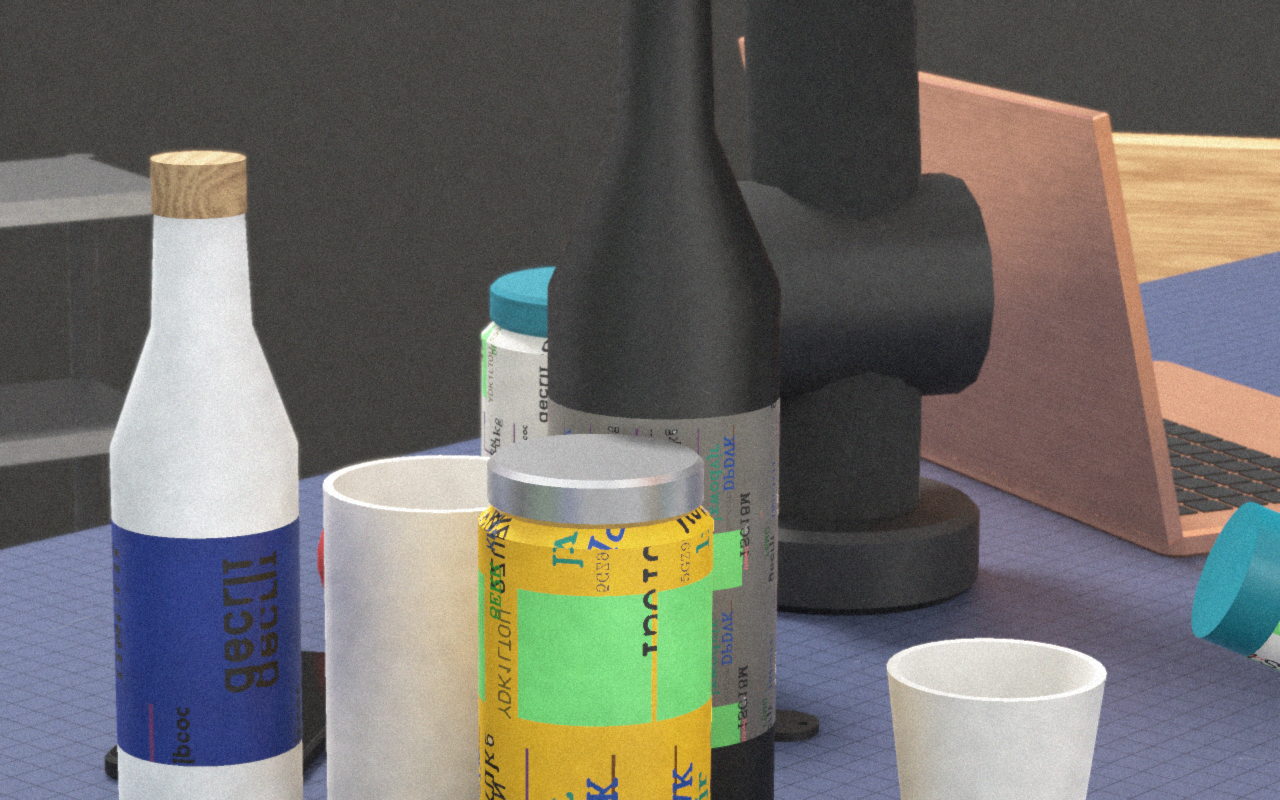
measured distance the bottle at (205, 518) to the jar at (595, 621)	5.3 inches
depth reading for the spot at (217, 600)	44.4 inches
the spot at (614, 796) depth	42.8 inches
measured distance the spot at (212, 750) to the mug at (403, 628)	3.2 inches
